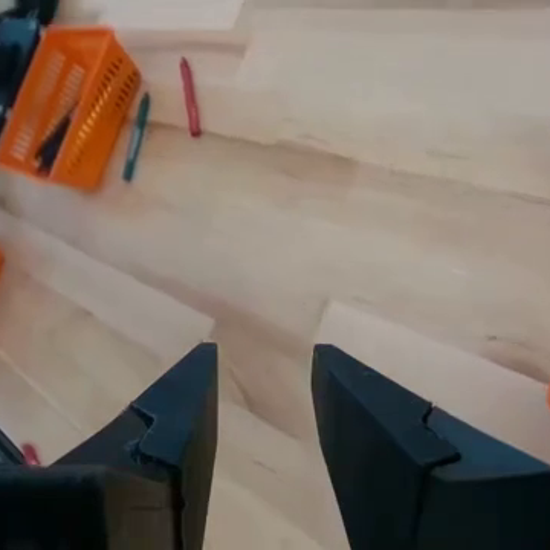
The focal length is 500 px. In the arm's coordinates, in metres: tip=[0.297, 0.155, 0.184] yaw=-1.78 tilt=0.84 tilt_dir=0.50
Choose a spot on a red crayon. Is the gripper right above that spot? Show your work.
Red crayon: pixel (185, 66)
Spot straight below the gripper: (462, 386)
Error right in the picture ≈ -0.201 m
Error up in the picture ≈ 0.287 m
Picture right, in the arm's axes = (cos(yaw), sin(yaw)) = (cos(-1.78), sin(-1.78)) = (-0.208, -0.978)
Picture up, in the arm's axes = (-sin(yaw), cos(yaw)) = (0.978, -0.208)
Move = error right · picture right + error up · picture up = -0.201 · (-0.208, -0.978) + 0.287 · (0.978, -0.208) = (0.322, 0.137) m
New position = tip + move = (0.297, 0.155) + (0.322, 0.137) = (0.619, 0.292) m
Distance to move = √(0.322² + 0.137²) = 0.350 m
Lined up (within 0.02 m)? 0.350 ≥ 0.02, so no
